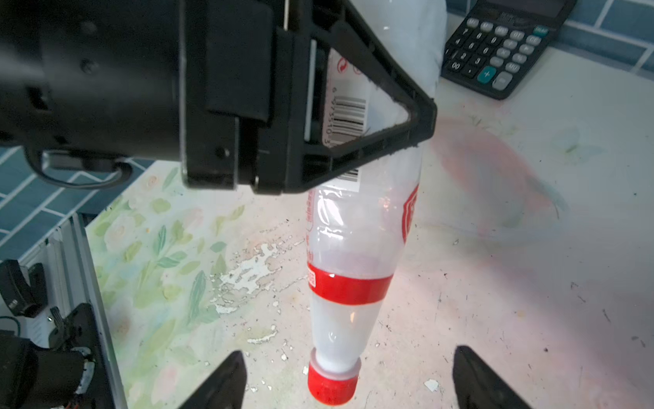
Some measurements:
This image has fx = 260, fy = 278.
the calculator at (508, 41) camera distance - 33.5 cm
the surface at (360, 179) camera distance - 12.3 cm
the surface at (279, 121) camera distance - 8.1 cm
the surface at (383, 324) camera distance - 27.5 cm
